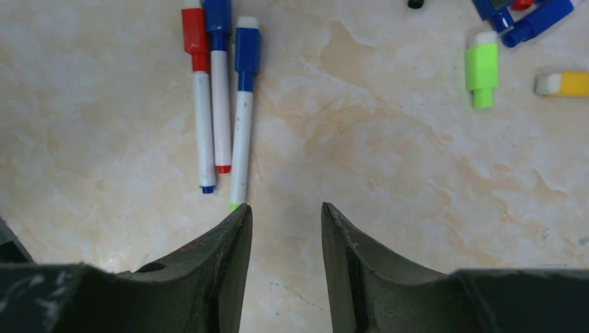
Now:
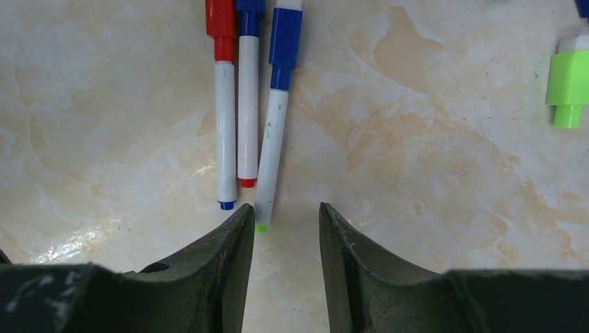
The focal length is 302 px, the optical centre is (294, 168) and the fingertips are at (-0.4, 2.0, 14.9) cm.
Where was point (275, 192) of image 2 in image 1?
[247, 176]
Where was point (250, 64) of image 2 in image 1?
[220, 72]
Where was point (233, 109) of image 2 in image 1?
[209, 110]
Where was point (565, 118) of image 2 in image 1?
[480, 99]
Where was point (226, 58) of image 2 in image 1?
[201, 69]
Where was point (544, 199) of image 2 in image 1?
[478, 171]
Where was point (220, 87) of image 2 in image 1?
[198, 93]
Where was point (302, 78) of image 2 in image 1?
[264, 82]
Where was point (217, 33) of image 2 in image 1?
[192, 50]
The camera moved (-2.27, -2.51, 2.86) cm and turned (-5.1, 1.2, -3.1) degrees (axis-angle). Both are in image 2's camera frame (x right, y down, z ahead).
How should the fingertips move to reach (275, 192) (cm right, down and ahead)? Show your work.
Same point in image 1: (247, 176)
Lens distortion: small
Corrected for the turn = (247, 176) rotated by (5.1, -1.2, 3.1) degrees = (241, 146)
Shift in y = 146 - 192 = -46 px
Pixels from centre = 146 - 168 = -22 px
Depth = (focal length * move down - pixels from centre * move ahead) / shift = (302 * (-2.51) - (-22) * 2.86) / (-46) = (-758.02 - (-62.92)) / (-46) = -695.1 / (-46) = 15.1 cm
Right of the camera = (x - centre x) * depth / focal length = (275 - 294) * 15.1 / 302 = -0.9 cm
Down from the camera = (y - centre y) * depth / focal length = (192 - 168) * 15.1 / 302 = 1.2 cm
From the fingertips = (right, down, depth) - fingertips = (-0.9, 1.2, 15.1) - (-0.4, 2.0, 14.9) = (-0.5, -0.8, 0.2) cm
Between the fingers? maybe
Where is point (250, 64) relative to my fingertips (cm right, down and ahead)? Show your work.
Same point in image 1: (220, 72)
Lens distortion: small
Corrected for the turn = (220, 72) rotated by (5.1, -1.2, 3.1) degrees = (217, 37)
Shift in x = 217 - 250 = -33 px
Pixels from centre = 217 - 294 = -77 px
Depth = (focal length * move right - pixels from centre * move ahead) / shift = (302 * (-2.27) - (-77) * 2.86) / (-33) = (-685.54 - (-220.22)) / (-33) = -465.32 / (-33) = 14.1 cm
Right of the camera = (x - centre x) * depth / focal length = (250 - 294) * 14.1 / 302 = -2.1 cm
Down from the camera = (y - centre y) * depth / focal length = (64 - 168) * 14.1 / 302 = -4.9 cm
From the fingertips = (right, down, depth) - fingertips = (-2.1, -4.9, 14.1) - (-0.4, 2.0, 14.9) = (-1.7, -6.9, -0.8) cm
Between the fingers? no
